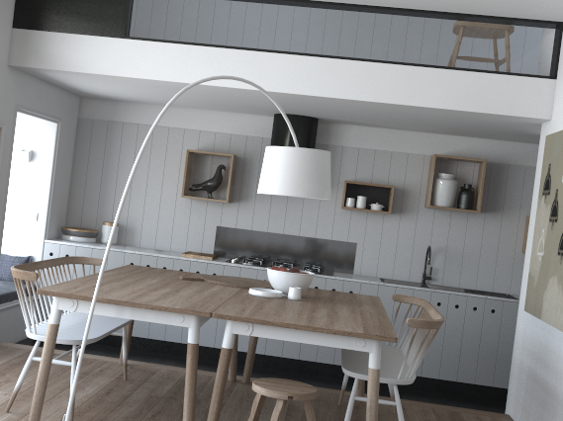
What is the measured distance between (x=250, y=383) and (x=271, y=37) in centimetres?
257

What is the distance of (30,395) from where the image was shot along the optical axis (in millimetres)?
5232

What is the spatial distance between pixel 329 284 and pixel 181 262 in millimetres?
1342

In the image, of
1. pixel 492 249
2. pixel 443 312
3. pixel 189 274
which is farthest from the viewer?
pixel 492 249

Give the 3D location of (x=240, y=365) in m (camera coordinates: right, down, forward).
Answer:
(-0.36, 1.38, 7.79)

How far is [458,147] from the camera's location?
8257mm

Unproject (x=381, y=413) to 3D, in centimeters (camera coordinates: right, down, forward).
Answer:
(68, 138, 600)

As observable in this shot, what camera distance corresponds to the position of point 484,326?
767cm

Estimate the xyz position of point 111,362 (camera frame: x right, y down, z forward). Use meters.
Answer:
(-1.28, 1.15, 6.52)

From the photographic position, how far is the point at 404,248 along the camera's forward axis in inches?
326

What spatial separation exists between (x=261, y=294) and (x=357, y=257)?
3.00 meters

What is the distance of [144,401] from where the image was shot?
5.46 metres

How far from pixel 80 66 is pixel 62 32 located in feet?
0.99

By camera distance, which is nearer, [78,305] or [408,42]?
[78,305]

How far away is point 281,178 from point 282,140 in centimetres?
285

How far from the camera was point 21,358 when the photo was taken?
6.25 metres

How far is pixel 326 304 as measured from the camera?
544 centimetres

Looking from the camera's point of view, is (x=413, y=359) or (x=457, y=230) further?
(x=457, y=230)

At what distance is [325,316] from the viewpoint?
4.85 m

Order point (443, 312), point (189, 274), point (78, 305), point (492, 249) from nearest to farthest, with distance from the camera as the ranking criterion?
point (78, 305) → point (189, 274) → point (443, 312) → point (492, 249)

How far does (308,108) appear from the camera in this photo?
7.30 metres

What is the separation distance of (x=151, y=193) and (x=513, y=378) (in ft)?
12.4

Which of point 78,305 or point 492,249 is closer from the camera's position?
point 78,305
